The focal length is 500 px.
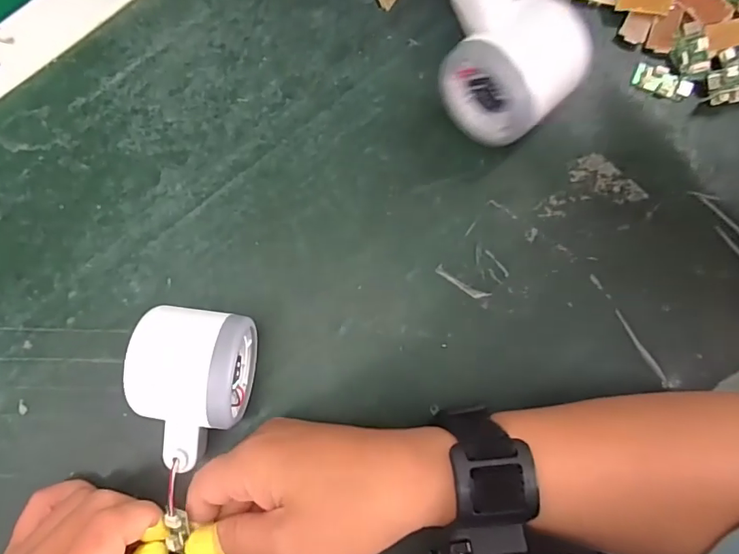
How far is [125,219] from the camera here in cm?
29.6

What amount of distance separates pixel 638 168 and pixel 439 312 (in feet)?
0.48

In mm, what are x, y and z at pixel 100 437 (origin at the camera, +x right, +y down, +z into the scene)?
(-158, 94, 271)

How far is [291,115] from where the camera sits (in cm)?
31.4

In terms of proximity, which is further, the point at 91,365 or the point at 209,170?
the point at 209,170

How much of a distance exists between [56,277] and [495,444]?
0.862 ft

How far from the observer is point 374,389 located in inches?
11.32

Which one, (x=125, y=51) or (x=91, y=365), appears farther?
(x=125, y=51)

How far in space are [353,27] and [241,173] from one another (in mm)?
118

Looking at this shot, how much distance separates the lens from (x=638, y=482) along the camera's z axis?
0.22 m

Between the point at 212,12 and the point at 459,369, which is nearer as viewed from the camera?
the point at 459,369

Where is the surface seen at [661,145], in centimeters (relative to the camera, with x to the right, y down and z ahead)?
(17.0, -7.7, 32.1)

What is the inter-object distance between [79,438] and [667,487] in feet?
0.98

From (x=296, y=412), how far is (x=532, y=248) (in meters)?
0.17

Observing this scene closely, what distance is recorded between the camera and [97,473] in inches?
10.51

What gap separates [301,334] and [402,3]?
0.22 m

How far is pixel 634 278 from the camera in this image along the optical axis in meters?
0.31

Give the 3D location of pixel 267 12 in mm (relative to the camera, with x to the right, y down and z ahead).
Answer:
(-68, -170, 325)

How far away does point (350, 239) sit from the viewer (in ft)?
0.99

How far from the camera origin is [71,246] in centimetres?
28.8

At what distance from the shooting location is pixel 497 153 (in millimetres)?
312
